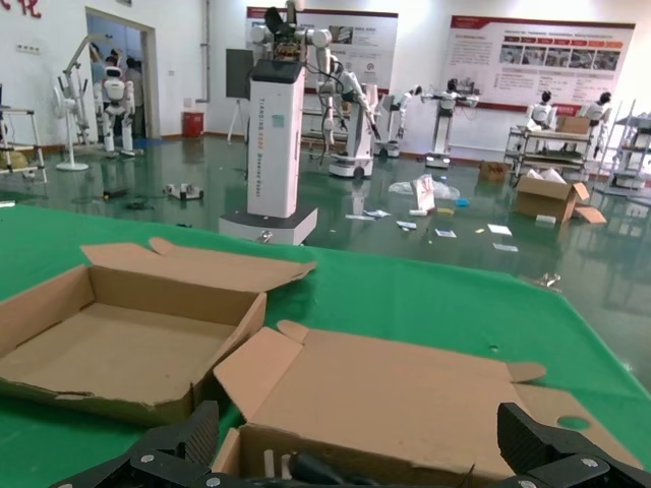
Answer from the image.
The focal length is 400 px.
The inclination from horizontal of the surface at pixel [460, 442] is 13 degrees.
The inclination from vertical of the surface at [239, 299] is 4 degrees.
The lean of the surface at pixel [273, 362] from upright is 60 degrees.
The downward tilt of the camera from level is 20 degrees.
